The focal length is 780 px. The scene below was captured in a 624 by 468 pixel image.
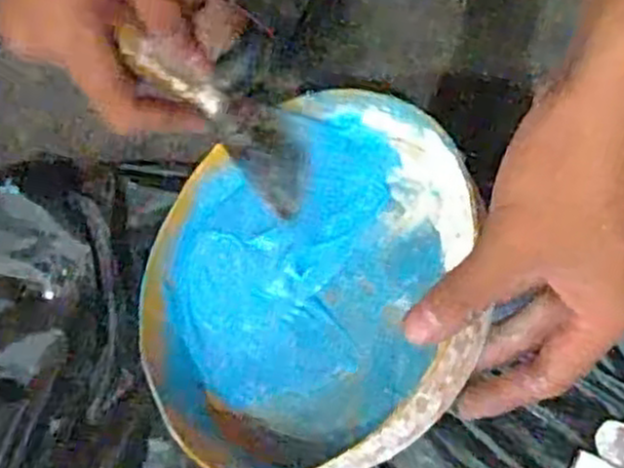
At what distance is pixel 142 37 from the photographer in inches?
13.92

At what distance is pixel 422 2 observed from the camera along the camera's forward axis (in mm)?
524

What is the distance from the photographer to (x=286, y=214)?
1.358 ft

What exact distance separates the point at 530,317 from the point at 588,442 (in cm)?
14.7

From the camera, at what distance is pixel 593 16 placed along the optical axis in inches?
10.53

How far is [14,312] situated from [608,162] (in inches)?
13.38

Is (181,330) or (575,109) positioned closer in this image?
(575,109)

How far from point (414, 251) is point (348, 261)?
0.040 metres

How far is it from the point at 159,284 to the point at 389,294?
134 millimetres

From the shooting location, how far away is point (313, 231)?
43.1 centimetres

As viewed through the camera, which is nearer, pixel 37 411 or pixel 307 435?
pixel 307 435

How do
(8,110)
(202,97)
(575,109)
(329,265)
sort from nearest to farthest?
1. (575,109)
2. (202,97)
3. (329,265)
4. (8,110)

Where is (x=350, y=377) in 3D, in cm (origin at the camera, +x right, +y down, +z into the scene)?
(2.0, 7.3, 39.5)

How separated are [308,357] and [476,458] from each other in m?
0.116

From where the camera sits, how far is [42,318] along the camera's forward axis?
45.0cm

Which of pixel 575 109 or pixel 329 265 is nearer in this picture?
pixel 575 109

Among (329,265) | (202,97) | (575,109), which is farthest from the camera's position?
(329,265)

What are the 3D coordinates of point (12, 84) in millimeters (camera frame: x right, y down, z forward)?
(-193, -96, 503)

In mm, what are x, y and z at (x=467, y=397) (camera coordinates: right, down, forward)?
(71, 74, 352)

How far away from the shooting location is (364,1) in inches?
20.46

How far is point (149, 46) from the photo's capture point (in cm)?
35.6

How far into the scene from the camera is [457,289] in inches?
12.02

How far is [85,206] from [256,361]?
0.139 metres
